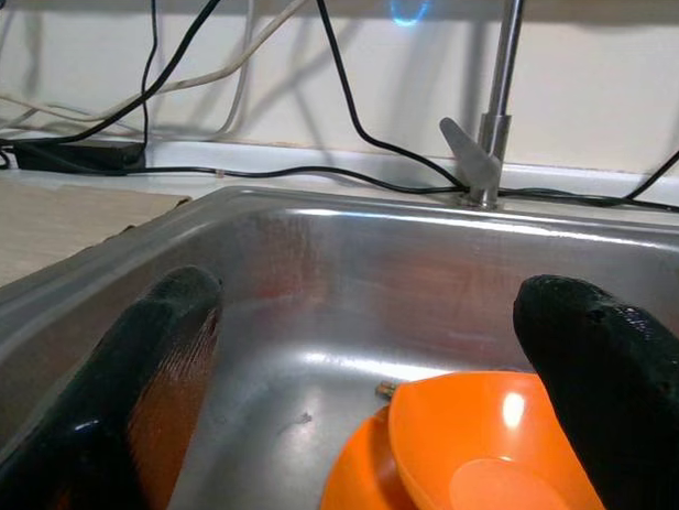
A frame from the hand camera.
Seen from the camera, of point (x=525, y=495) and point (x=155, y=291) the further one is point (x=525, y=495).
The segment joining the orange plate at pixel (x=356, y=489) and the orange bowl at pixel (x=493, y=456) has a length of 115 mm.
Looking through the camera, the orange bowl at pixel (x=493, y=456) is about 351 mm away.
